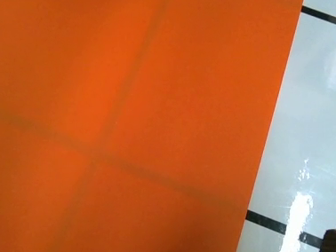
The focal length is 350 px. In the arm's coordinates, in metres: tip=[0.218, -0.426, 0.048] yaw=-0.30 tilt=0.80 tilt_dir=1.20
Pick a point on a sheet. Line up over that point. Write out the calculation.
Sheet: at (84, 107)
Where the gripper would land: (143, 243)
Offset right in the image ~ -0.024 m
Offset up in the image ~ 0.054 m
Image right, in the arm's axes = (cos(yaw), sin(yaw)) = (cos(-0.30), sin(-0.30)) = (0.955, -0.296)
Image up, in the arm's axes = (-sin(yaw), cos(yaw)) = (0.296, 0.955)
Move = offset right * image right + offset up * image up = -0.024 * (0.955, -0.296) + 0.054 * (0.296, 0.955) = (-0.007, 0.059) m
Goal = tip + move = (0.218, -0.426) + (-0.007, 0.059) = (0.211, -0.367) m
Length of the move = sqrt((-0.007)**2 + 0.059**2) = 0.059 m
Lined up before the move (within 0.02 m)? 0.059 >= 0.02, so no
